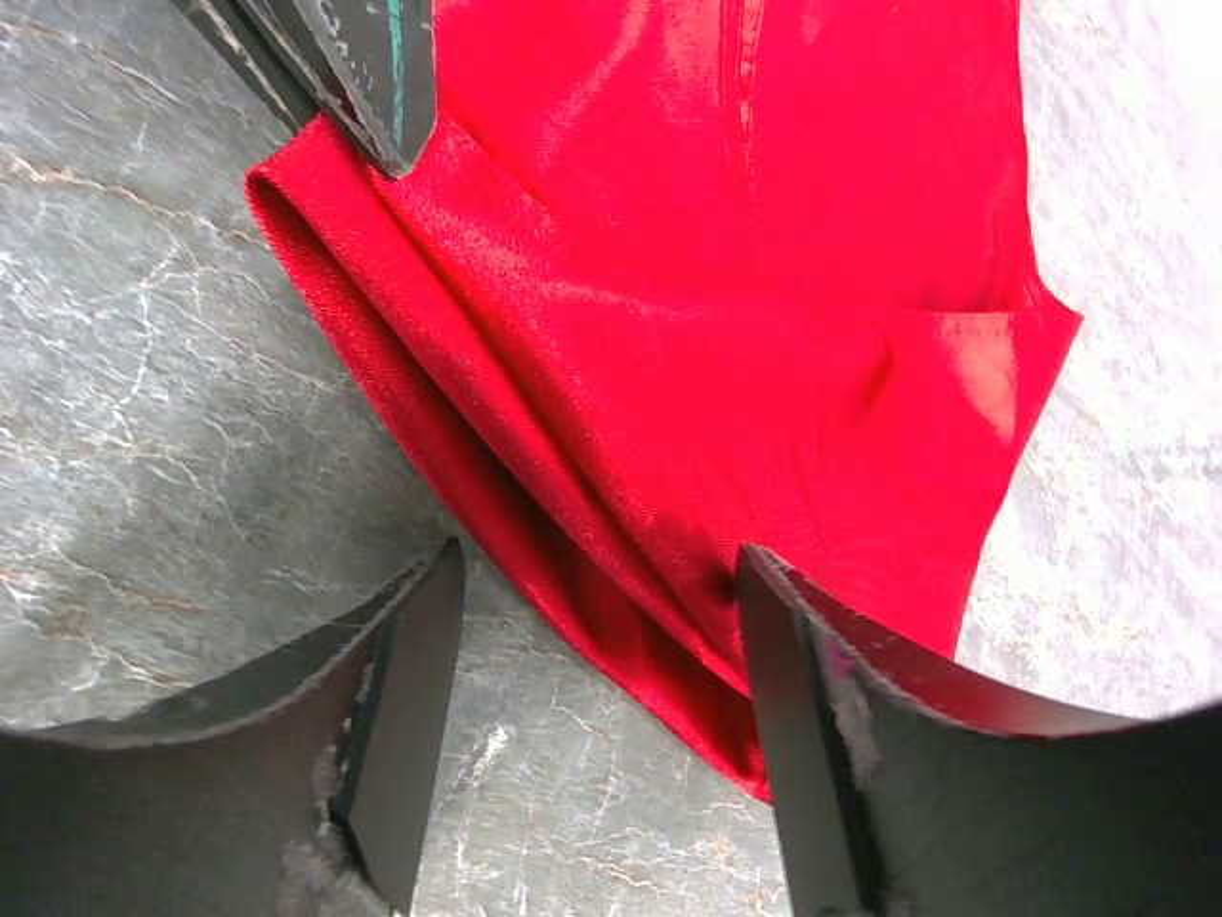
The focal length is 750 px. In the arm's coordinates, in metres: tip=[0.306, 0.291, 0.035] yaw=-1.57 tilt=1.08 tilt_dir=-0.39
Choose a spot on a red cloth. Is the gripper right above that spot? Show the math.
Red cloth: at (697, 295)
Spot straight below the gripper: (589, 564)
Gap right in the picture ≈ 0.039 m
Gap up in the picture ≈ 0.065 m
Picture right, in the arm's axes = (cos(yaw), sin(yaw)) = (cos(-1.57), sin(-1.57)) = (0.001, -1.000)
Picture up, in the arm's axes = (-sin(yaw), cos(yaw)) = (1.000, 0.001)
Move = gap right × picture right + gap up × picture up = 0.039 × (0.001, -1.000) + 0.065 × (1.000, 0.001) = (0.065, -0.039) m
Goal = tip + move = (0.306, 0.291) + (0.065, -0.039) = (0.371, 0.252) m
Length of the move = √(0.065² + (-0.039)²) = 0.076 m
Lined up (within 0.02 m)? 0.076 ≥ 0.02, so no
